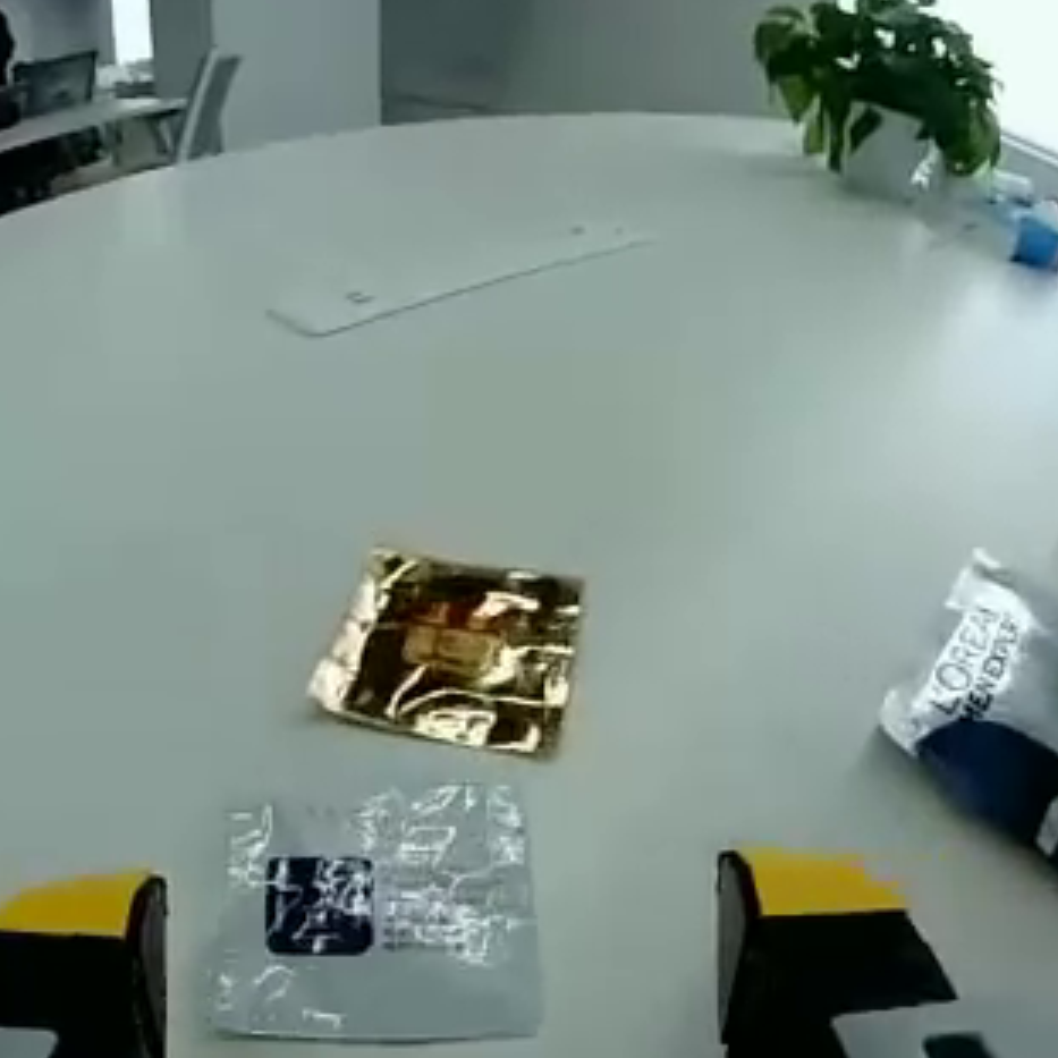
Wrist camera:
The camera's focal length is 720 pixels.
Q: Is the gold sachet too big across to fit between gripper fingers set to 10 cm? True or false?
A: False
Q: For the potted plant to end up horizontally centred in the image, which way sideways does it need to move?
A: Left
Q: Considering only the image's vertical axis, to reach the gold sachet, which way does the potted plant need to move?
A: Down
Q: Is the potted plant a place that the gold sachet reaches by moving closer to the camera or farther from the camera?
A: Farther
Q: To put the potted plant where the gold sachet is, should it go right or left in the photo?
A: Left
